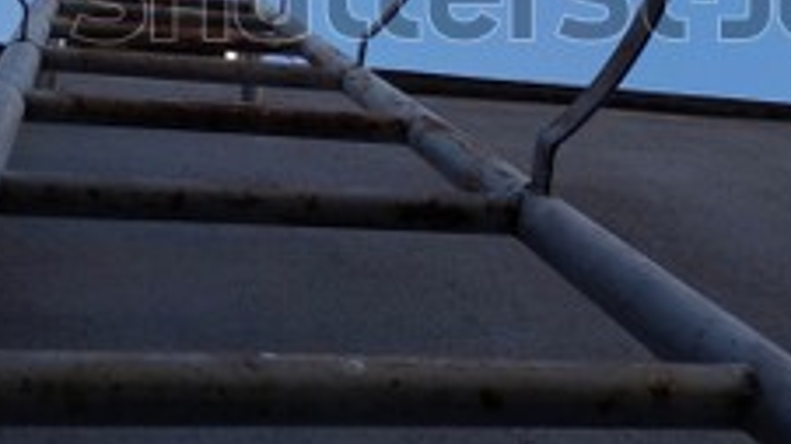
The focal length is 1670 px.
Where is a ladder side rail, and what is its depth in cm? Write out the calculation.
Position in the image: (414, 120)
Edges: (274, 19), (519, 194)
Size in pixels = √((519 - 274)² + (194 - 19)²) = 301 px
Actual size ≈ 30.7 cm
Distance = focal length · actual size / size in pixels = 1670 · 30.7 / 301 = 170.3 cm
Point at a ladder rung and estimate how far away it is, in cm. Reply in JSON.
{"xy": [246, 204], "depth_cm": 138.6}
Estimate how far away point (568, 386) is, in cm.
108.6
